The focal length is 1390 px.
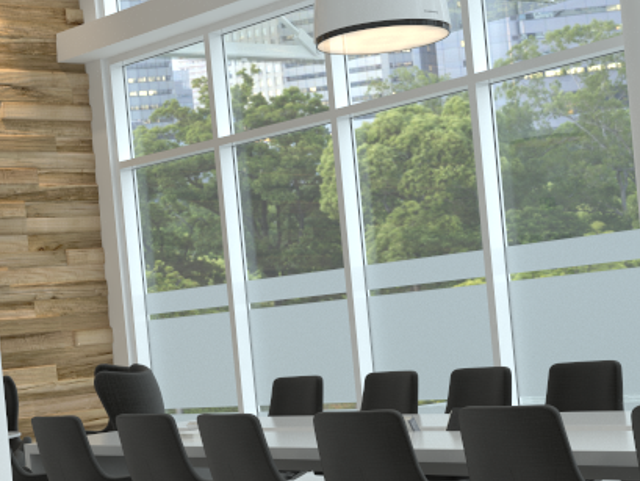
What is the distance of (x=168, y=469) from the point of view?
6619mm

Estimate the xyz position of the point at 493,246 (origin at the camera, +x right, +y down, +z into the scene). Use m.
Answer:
(1.39, 0.06, 11.23)

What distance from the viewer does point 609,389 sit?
7.77 m

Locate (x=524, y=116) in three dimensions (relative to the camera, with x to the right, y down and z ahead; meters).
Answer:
(1.62, -0.97, 11.13)

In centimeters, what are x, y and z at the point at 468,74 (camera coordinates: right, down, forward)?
(119, -133, 1133)

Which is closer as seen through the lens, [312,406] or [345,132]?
[312,406]

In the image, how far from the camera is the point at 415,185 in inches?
472

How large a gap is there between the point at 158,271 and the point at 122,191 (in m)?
0.93

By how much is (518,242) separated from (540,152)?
28.8 inches

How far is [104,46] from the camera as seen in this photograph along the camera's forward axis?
46.2ft

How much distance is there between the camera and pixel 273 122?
13.2 metres

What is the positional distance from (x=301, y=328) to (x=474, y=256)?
2.19 meters

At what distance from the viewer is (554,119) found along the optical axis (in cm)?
1092

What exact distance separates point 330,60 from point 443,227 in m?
1.88

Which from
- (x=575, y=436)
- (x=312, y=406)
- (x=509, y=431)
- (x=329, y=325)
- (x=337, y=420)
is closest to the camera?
(x=509, y=431)

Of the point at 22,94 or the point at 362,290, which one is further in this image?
the point at 22,94

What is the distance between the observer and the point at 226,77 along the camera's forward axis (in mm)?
13667

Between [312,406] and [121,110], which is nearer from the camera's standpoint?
[312,406]

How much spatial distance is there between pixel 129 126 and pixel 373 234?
3.61 m

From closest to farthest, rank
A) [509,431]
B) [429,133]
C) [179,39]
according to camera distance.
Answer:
[509,431]
[429,133]
[179,39]

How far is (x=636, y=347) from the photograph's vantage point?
10.4 meters

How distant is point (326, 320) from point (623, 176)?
3.42 meters

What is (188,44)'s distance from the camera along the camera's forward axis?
14007 mm
